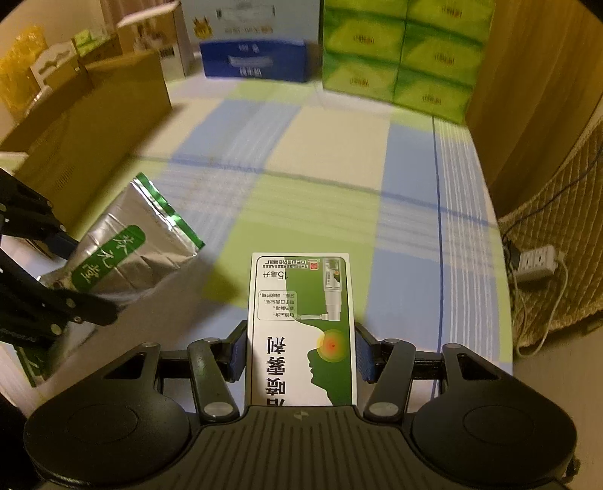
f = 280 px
How far is point [435, 303] from me, looking through this camera?
24.3 centimetres.
I'm checking: the green-and-white spray box @ [302, 320] further than 7.7 centimetres from the camera?
Yes.
From where the camera stands, is point [141, 269] or the open cardboard box @ [94, 124] closer?
Point [141, 269].
Quick one: depth of point [205, 182]?
32.1 centimetres.
what depth is point [217, 46] at
41.0 centimetres.
Where along the depth axis is point [325, 150], counting from the camera?
34.9 centimetres.
